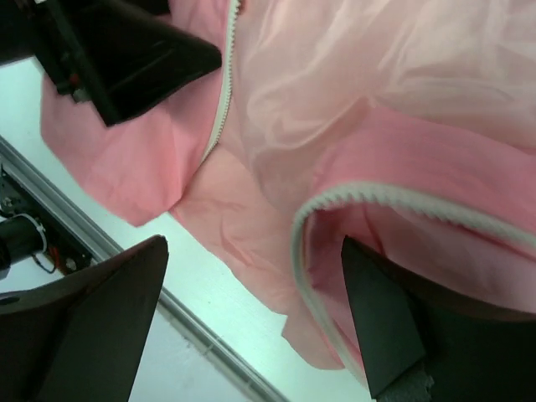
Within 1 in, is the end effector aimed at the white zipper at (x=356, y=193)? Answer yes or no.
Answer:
No.
